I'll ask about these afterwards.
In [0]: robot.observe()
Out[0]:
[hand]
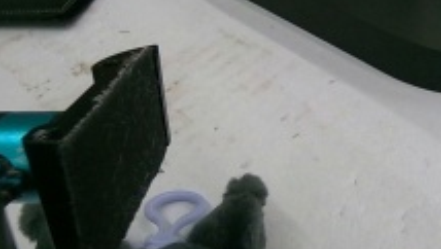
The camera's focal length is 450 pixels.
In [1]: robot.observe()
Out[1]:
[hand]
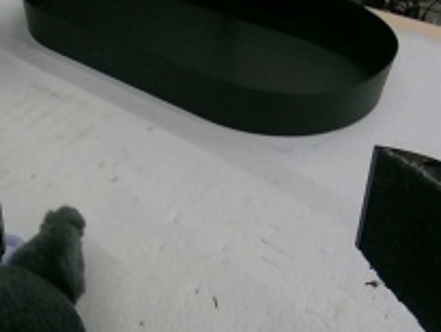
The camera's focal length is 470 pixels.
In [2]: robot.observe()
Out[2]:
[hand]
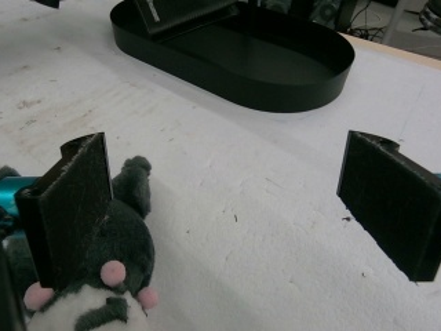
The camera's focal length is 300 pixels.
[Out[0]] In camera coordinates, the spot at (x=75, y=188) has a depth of 0.075 meters.
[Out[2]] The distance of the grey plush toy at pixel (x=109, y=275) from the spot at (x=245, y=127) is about 0.176 meters.
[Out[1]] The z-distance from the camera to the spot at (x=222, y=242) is 0.221 meters.
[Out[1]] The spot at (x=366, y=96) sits 0.295 meters from the camera.
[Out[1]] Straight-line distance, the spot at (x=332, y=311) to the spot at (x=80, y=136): 0.167 meters.
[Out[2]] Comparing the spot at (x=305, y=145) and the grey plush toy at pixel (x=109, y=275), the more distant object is the spot at (x=305, y=145).
